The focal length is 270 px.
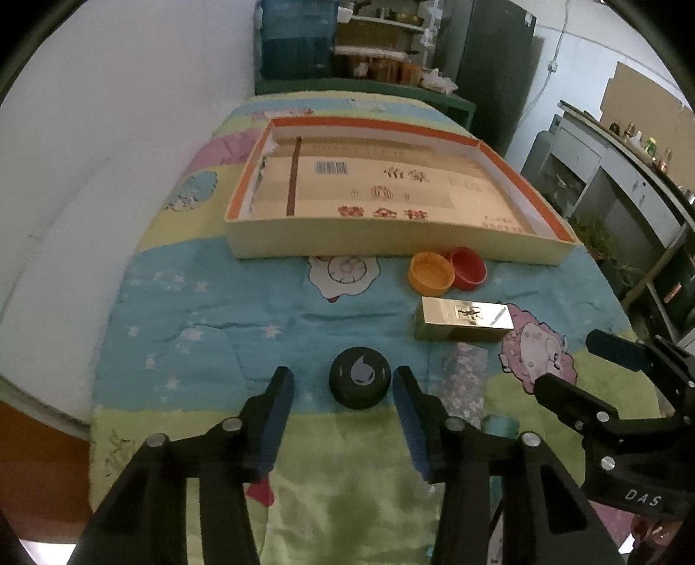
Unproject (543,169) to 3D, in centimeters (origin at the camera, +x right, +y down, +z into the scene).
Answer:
(110.0, -73.6, 102.6)

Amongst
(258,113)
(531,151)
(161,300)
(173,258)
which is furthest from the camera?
(531,151)

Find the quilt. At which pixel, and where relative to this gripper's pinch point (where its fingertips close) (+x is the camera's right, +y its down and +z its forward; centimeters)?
(183, 304), offset (-9.9, -3.4, 1.4)

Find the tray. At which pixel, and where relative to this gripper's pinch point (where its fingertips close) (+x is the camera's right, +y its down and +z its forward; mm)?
(391, 248), offset (32, -71, 43)

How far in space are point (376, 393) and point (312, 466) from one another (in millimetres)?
46

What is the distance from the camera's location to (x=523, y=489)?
0.046 m

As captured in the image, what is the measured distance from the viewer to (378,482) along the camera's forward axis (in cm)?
10.1

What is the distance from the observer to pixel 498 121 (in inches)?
60.23

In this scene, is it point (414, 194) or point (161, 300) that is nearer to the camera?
point (161, 300)

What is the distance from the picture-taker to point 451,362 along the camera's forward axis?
12.6 centimetres

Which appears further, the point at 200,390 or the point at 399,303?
the point at 399,303

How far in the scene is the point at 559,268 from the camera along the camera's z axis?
7.98 inches

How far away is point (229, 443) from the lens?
6.7 centimetres

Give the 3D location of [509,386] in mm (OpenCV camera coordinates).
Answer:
(99, 50, 132)

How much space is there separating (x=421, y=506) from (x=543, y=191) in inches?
66.12

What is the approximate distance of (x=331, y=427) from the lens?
4.52 inches

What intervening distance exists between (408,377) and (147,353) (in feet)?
0.465

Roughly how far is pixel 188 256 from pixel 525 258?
0.272 m

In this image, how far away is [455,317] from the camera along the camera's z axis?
0.139 m
